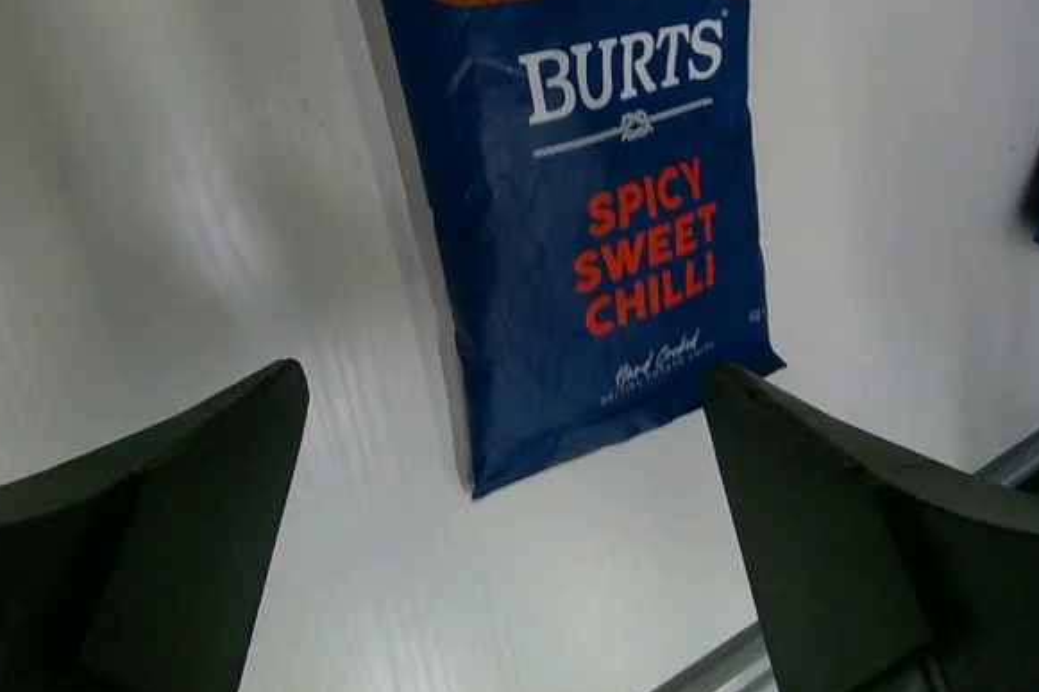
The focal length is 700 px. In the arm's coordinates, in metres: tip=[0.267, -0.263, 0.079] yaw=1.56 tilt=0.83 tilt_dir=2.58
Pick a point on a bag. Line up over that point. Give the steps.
Bag: pixel (569, 8)
Where the gripper would land: (395, 318)
Gap right in the picture ≈ 0.040 m
Gap up in the picture ≈ 0.086 m
Picture right, in the arm's axes = (cos(yaw), sin(yaw)) = (cos(1.56), sin(1.56)) = (0.011, 1.000)
Picture up, in the arm's axes = (-sin(yaw), cos(yaw)) = (-1.000, 0.011)
Move = gap right × picture right + gap up × picture up = 0.040 × (0.011, 1.000) + 0.086 × (-1.000, 0.011) = (-0.086, 0.041) m
New position = tip + move = (0.267, -0.263) + (-0.086, 0.041) = (0.181, -0.222) m
Distance to move = √((-0.086)² + 0.041²) = 0.095 m
Lined up already (within 0.02 m)? 0.095 ≥ 0.02, so no
